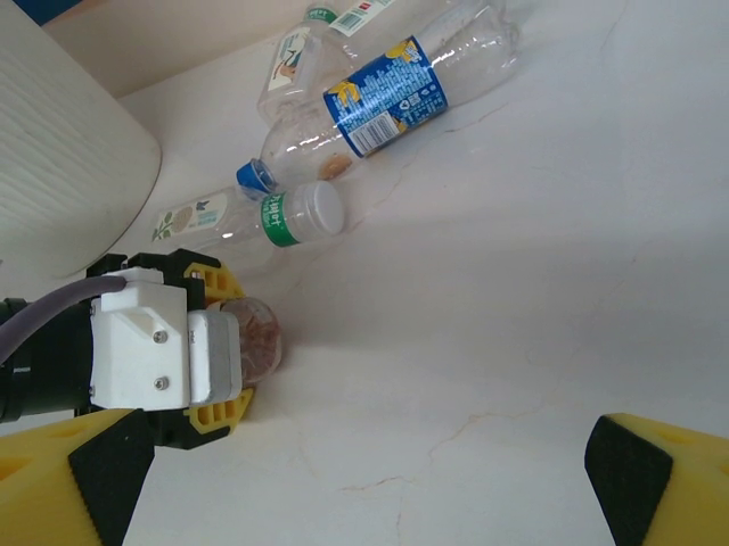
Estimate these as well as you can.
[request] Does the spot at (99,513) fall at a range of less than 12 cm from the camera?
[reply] yep
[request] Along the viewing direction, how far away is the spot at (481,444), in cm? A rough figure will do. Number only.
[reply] 22
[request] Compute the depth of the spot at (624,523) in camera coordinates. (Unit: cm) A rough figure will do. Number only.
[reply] 8
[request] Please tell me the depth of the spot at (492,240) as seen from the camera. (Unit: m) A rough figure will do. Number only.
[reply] 0.28
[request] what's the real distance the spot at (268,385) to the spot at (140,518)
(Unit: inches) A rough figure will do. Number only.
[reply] 5
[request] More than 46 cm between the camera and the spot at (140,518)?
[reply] nope
